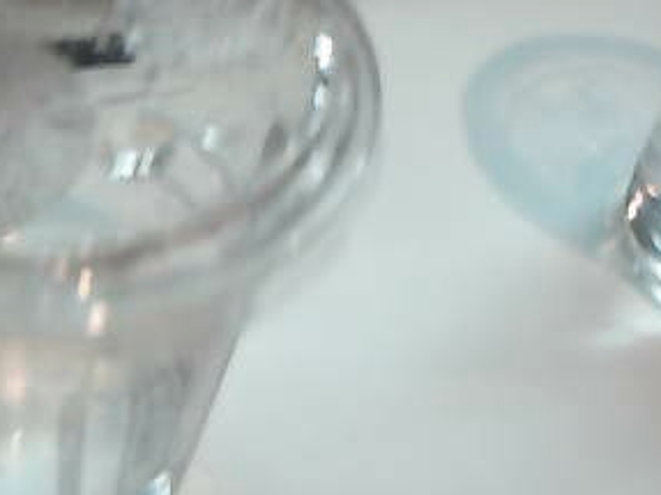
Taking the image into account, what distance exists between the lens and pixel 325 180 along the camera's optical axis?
0.290m

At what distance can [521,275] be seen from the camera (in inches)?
11.09

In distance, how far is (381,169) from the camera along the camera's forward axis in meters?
0.298

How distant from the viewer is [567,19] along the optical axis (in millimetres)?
367

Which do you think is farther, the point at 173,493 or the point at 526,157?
the point at 526,157

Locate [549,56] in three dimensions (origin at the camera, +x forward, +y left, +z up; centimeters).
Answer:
(35.0, -7.0, 6.2)

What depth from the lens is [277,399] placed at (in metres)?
0.240

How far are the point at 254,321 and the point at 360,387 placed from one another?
29 millimetres

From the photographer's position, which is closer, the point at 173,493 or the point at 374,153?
the point at 173,493

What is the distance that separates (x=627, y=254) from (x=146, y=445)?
0.139 m

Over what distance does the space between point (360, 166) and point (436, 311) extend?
0.168ft

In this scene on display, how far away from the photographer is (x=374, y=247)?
0.278 metres

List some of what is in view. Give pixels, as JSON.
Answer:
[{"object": "cup", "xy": [26, 173]}]

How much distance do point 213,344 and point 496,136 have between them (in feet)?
0.389

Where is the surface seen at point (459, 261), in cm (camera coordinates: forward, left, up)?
(28.0, -3.3, -0.3)

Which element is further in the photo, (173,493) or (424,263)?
(424,263)

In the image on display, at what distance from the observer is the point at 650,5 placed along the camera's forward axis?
0.381 m

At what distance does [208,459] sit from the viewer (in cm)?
22.6
